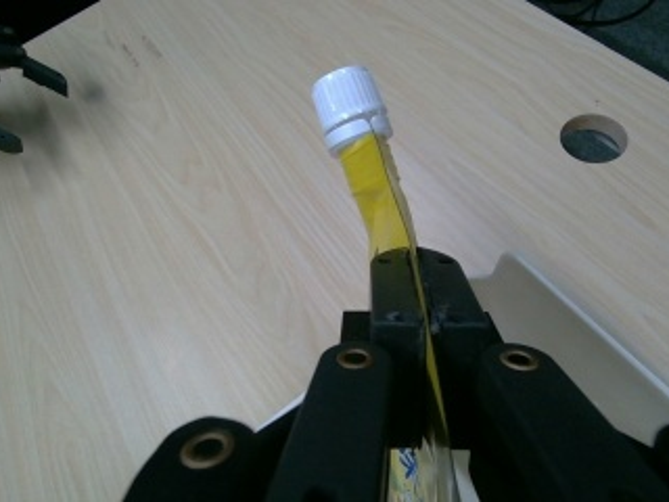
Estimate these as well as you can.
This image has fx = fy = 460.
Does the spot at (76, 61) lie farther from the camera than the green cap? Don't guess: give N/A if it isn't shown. N/A
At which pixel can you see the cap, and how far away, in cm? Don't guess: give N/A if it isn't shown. (348, 103), 13.1 cm
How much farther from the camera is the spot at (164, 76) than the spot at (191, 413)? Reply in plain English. About 17.4 cm.
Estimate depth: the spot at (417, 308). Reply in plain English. I'd estimate 8.6 cm.
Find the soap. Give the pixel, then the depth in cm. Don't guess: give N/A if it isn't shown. N/A
